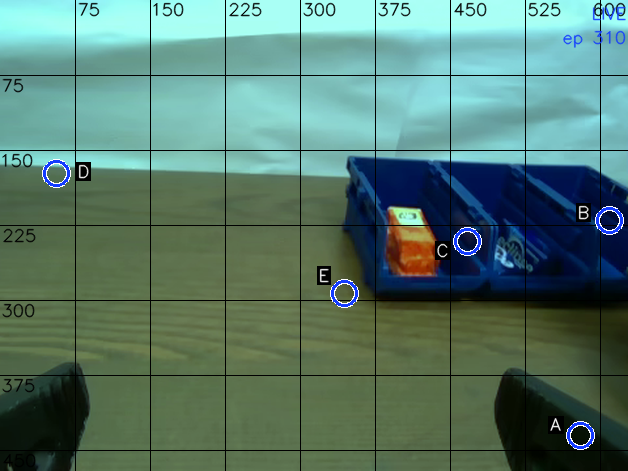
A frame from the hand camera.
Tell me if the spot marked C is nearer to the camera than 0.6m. Yes
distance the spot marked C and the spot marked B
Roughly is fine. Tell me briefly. Around 0.20m.
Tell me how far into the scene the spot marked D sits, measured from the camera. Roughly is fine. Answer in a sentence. It's roughly 0.56m from the lens.
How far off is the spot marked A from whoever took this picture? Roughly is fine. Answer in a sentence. It's roughly 0.07m from the lens.
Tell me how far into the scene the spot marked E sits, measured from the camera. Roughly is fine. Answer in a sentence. Its depth is about 0.40m.
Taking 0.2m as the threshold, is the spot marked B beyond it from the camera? Yes
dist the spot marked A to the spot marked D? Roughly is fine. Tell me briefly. Best guess: 0.64m.
